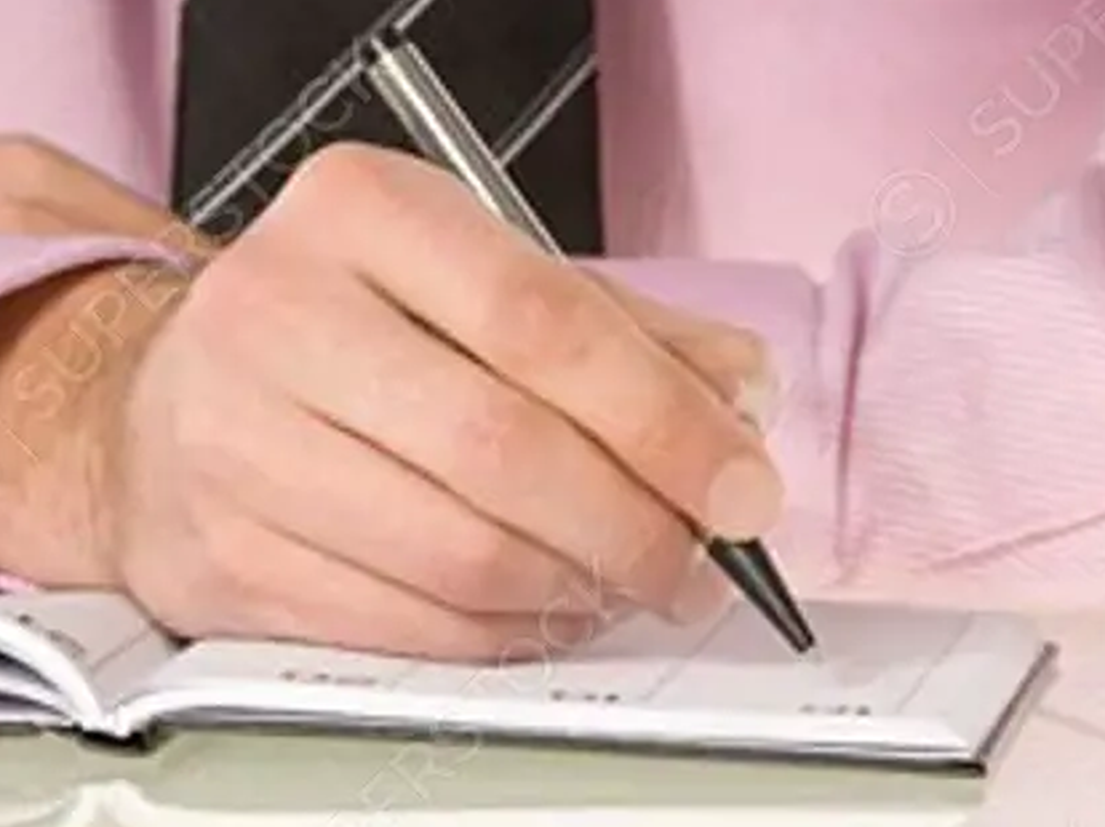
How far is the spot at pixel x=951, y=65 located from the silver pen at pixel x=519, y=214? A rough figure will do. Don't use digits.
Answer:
thirty-three centimetres
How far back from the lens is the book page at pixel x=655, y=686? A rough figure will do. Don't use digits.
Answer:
eighty-eight centimetres
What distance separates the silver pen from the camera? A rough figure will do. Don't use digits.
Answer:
ninety-one centimetres
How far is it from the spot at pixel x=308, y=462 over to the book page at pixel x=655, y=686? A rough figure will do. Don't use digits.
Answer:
six centimetres
